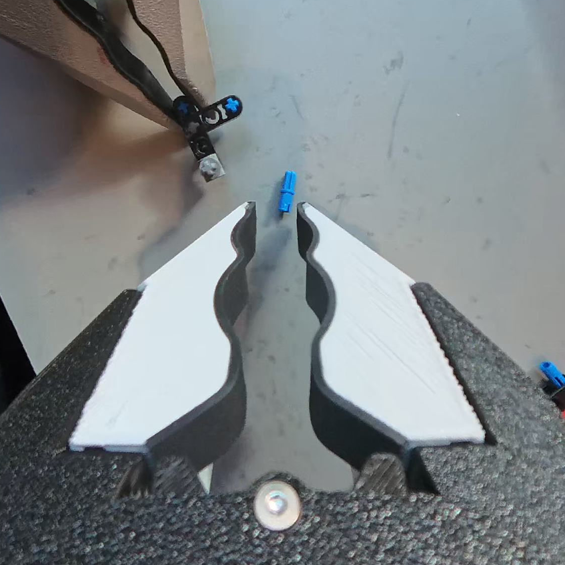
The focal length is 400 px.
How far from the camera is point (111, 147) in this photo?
15.8 centimetres

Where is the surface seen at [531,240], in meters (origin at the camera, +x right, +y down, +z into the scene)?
(0.097, -0.017, 0.156)

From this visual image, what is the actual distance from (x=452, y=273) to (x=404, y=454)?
10.9 centimetres

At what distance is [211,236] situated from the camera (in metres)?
0.113

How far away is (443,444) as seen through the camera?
0.066m

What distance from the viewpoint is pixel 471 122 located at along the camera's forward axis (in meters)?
0.151

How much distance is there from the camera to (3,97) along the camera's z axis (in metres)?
0.157

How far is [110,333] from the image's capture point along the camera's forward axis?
83mm

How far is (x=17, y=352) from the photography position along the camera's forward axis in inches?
7.37

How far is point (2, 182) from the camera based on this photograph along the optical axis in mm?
161

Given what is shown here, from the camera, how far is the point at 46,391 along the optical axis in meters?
0.072

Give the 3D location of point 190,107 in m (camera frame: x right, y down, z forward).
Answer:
(-0.034, -0.064, 0.140)

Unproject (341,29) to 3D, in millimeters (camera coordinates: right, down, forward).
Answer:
(23, -100, 149)
